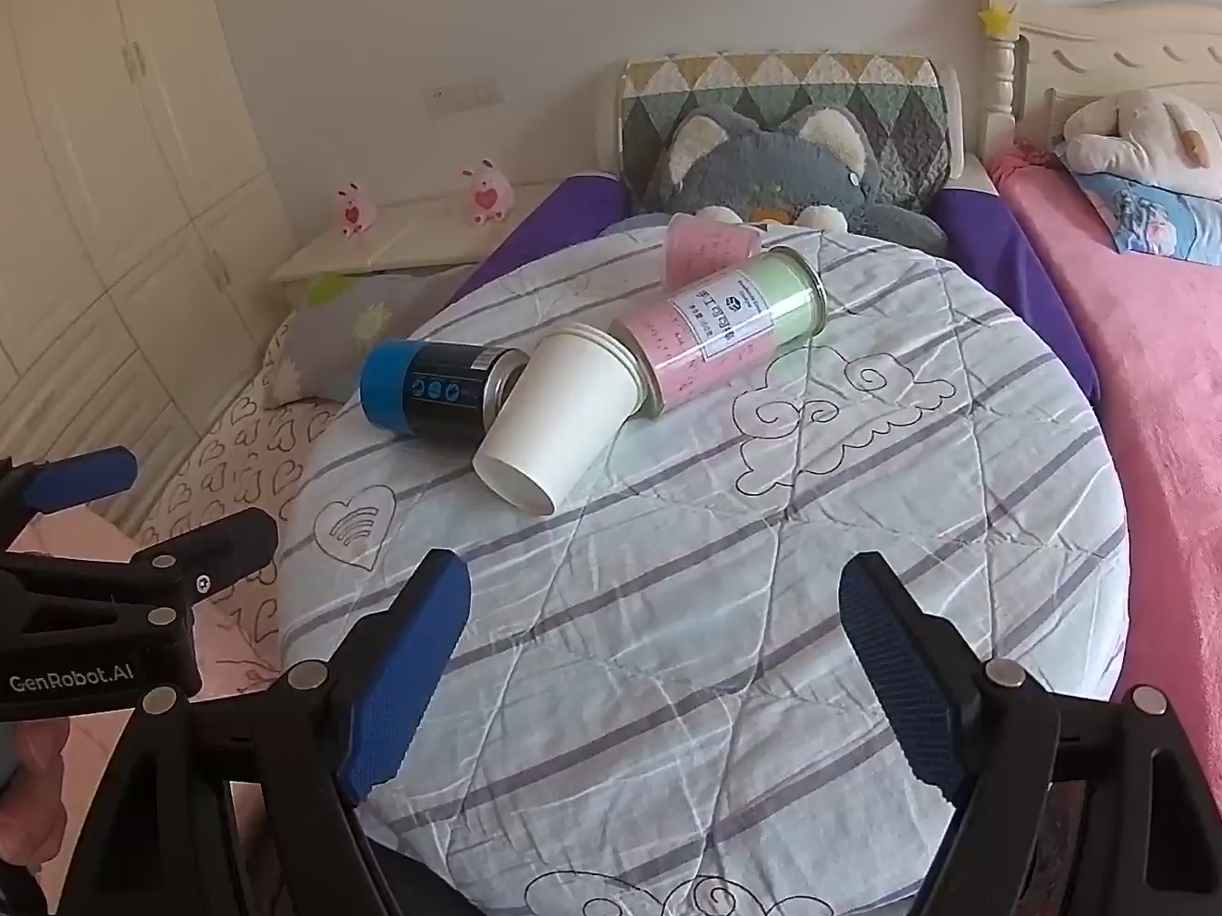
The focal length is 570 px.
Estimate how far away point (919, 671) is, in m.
0.077
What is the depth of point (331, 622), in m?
0.274
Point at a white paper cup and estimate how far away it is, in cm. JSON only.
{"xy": [582, 384], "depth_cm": 31.2}
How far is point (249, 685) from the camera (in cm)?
51.8
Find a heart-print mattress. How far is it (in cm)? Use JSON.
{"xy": [654, 739], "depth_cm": 21.3}
